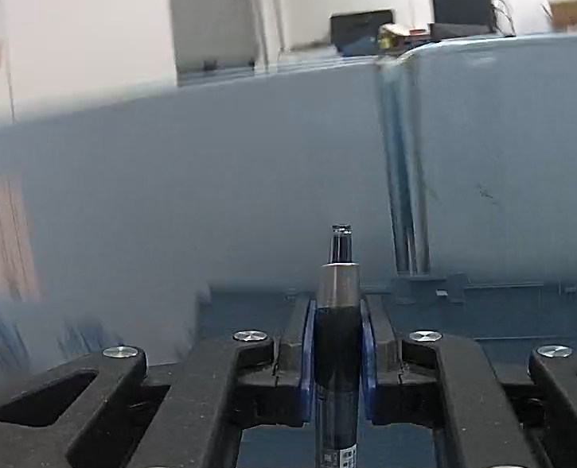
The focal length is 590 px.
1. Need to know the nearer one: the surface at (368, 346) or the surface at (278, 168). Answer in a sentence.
In the depth comparison of the surface at (368, 346) and the surface at (278, 168), the closer one is the surface at (368, 346).
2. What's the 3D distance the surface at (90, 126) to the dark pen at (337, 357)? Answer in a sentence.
The real-world distance between the surface at (90, 126) and the dark pen at (337, 357) is approximately 0.224 meters.
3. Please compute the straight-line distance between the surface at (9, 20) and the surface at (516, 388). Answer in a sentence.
The Euclidean distance from the surface at (9, 20) to the surface at (516, 388) measures 2.442 meters.
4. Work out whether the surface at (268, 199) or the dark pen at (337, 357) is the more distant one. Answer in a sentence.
Between the surface at (268, 199) and the dark pen at (337, 357), the object deeper in the scene is the surface at (268, 199).
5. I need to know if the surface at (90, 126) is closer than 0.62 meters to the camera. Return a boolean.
True
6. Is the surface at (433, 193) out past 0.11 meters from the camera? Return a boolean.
True
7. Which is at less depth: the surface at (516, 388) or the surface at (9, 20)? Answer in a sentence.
From the camera's viewpoint, the closer of the surface at (516, 388) and the surface at (9, 20) is the surface at (516, 388).
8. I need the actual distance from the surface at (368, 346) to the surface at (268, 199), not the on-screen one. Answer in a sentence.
The straight-line distance between the surface at (368, 346) and the surface at (268, 199) is 0.171 meters.
